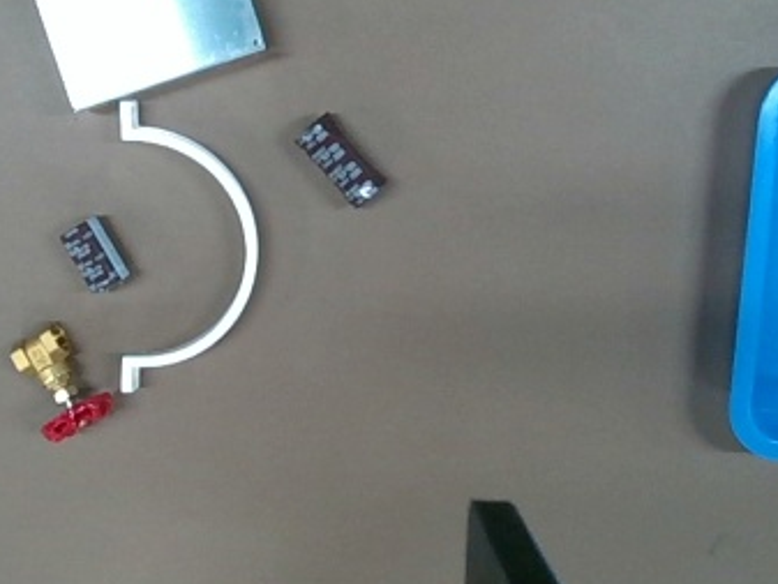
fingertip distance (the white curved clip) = 17.5 inches
